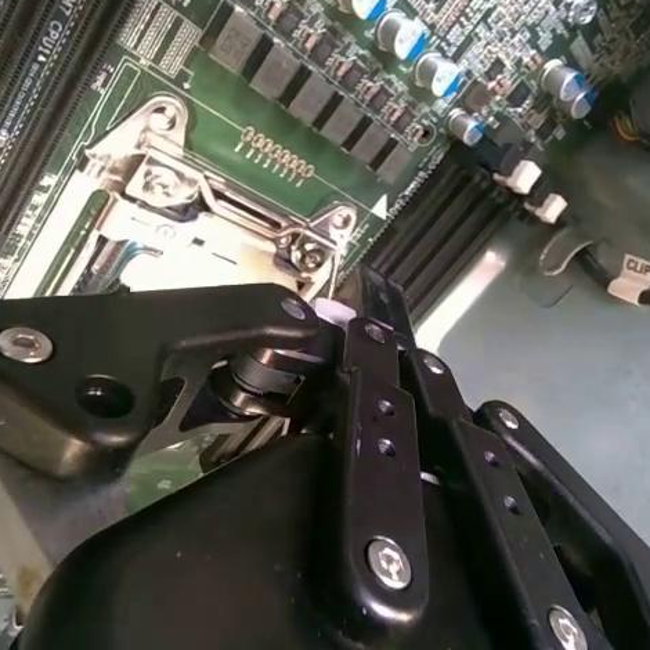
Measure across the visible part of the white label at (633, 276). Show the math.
Actual size ≈ 1.3 cm
Edge pixels: (623, 298), (643, 259)
Size in pixels = √((643 - 623)² + (298 - 259)²) = 44 px
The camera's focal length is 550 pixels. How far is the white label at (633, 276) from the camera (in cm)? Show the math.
Distance from the camera = focal length · actual size / size in pixels = 550 · 1.3 / 44 = 16.2 cm
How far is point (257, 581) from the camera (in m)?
0.060
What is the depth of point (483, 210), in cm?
17.1
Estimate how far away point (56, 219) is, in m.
0.118
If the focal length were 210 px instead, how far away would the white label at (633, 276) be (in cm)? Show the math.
Distance from the camera = focal length · actual size / size in pixels = 210 · 1.3 / 44 = 6.2 cm
